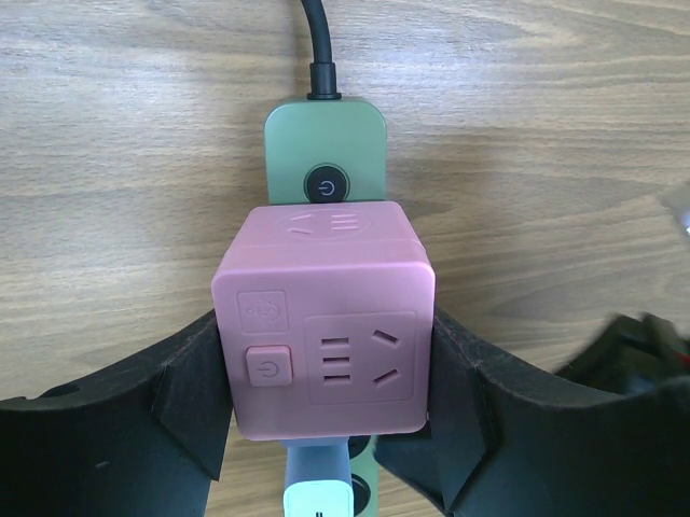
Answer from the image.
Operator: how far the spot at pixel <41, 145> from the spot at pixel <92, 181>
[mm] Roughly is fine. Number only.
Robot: 21
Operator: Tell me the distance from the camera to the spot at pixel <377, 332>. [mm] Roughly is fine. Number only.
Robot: 115
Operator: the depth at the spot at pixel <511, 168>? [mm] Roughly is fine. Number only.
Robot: 212
